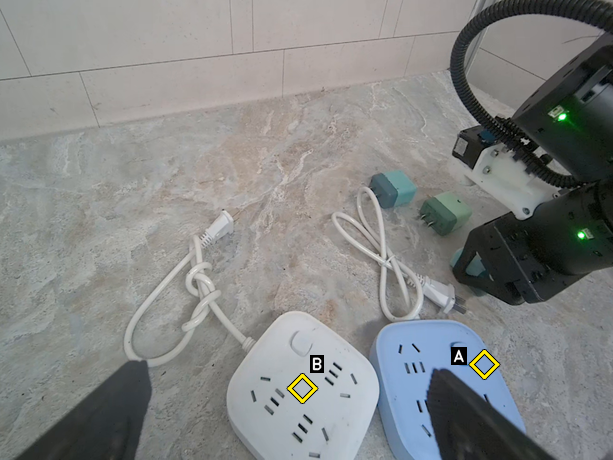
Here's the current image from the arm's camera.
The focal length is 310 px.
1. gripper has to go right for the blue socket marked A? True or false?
true
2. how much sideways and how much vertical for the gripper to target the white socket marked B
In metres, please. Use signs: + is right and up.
0.01, -0.14
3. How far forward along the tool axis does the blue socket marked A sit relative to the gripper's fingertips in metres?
0.11
